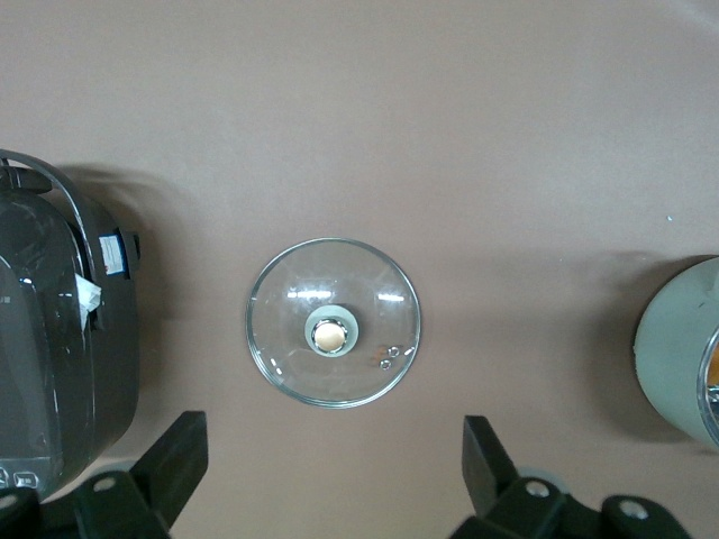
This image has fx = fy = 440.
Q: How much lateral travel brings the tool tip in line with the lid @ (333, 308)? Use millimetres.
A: left 30 millimetres
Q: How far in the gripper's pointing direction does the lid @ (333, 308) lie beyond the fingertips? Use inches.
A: ~16.1 inches
